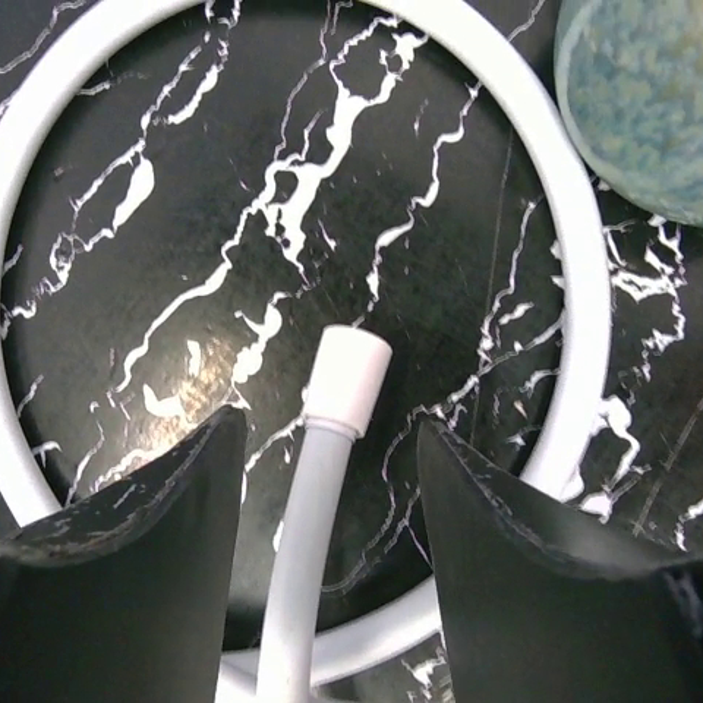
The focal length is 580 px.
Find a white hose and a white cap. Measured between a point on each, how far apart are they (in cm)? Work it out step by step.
White hose: pixel (350, 648), depth ≈ 18.6 cm
White cap: pixel (350, 365), depth ≈ 17.0 cm
Offset across the image ≈ 9.2 cm
Depth offset = 18.6 − 17.0 = 1.6 cm
Total distance = √(offset across the image² + depth offset²) = √(9.2² + 1.6²) = 9.3 cm
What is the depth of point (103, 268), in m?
0.207
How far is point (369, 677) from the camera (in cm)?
19.5
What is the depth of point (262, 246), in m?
0.203
